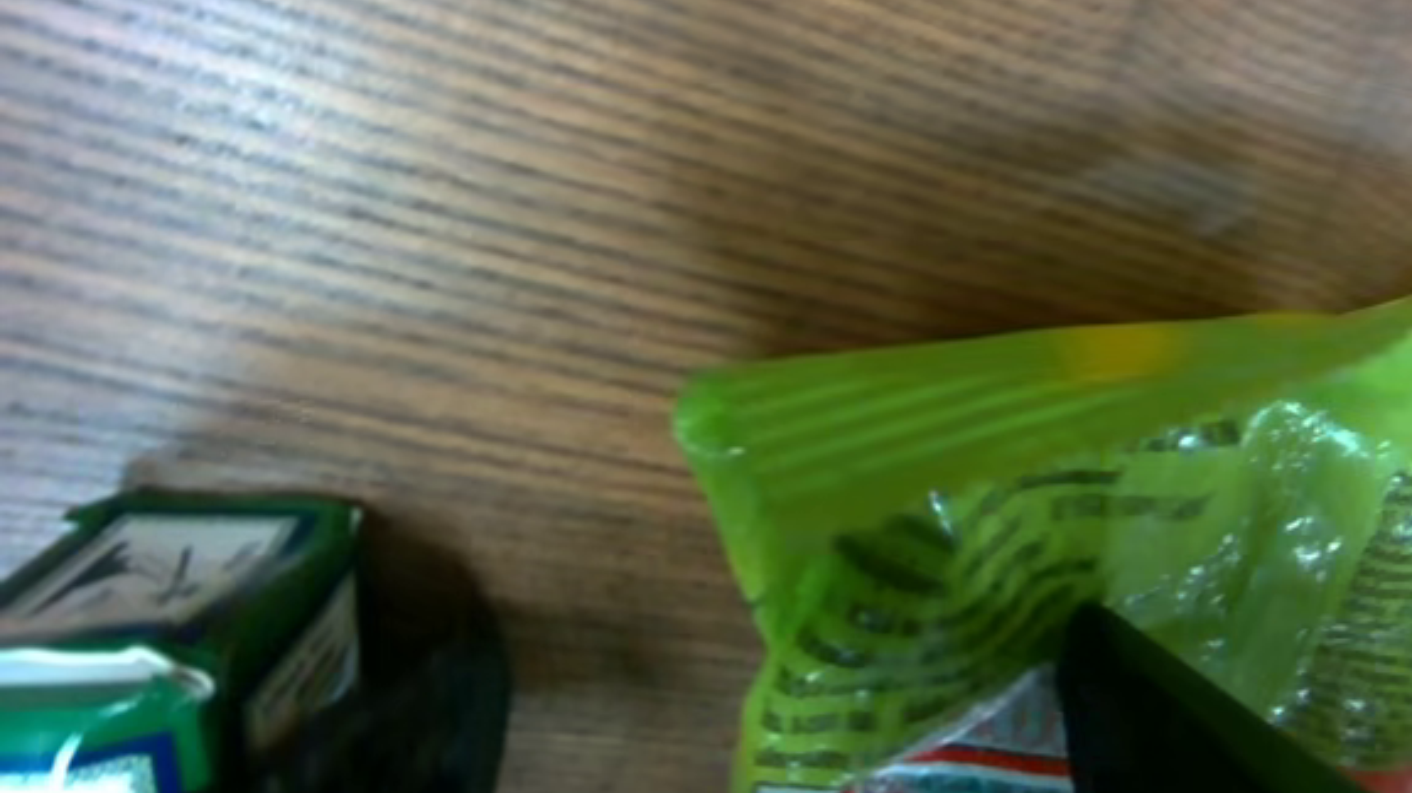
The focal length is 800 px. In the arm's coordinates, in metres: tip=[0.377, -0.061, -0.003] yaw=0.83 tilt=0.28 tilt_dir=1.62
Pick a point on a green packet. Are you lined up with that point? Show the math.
Green packet: at (178, 617)
Spot straight below the gripper: (779, 652)
Error right in the picture ≈ -0.051 m
Error up in the picture ≈ 0.022 m
Picture right, in the arm's axes = (cos(yaw), sin(yaw)) = (cos(0.83), sin(0.83)) = (0.675, 0.738)
Picture up, in the arm's axes = (-sin(yaw), cos(yaw)) = (-0.738, 0.675)
Move = error right × picture right + error up × picture up = -0.051 × (0.675, 0.738) + 0.022 × (-0.738, 0.675) = (-0.051, -0.023) m
New position = tip + move = (0.377, -0.061) + (-0.051, -0.023) = (0.326, -0.084) m
Distance to move = √((-0.051)² + (-0.023)²) = 0.056 m
Lined up (within 0.02 m)? 0.056 ≥ 0.02, so no
